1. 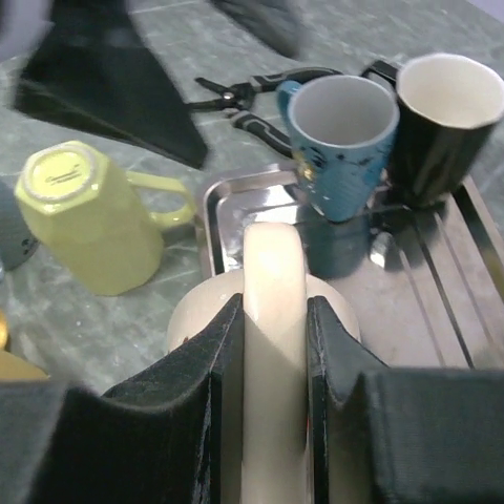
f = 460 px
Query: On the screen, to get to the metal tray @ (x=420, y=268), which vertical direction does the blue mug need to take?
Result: down
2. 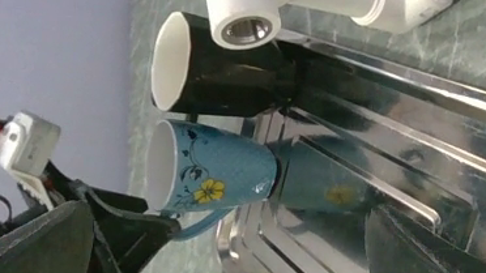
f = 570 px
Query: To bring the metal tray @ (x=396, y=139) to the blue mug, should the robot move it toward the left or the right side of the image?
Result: left
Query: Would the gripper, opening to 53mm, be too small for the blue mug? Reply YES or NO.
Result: YES
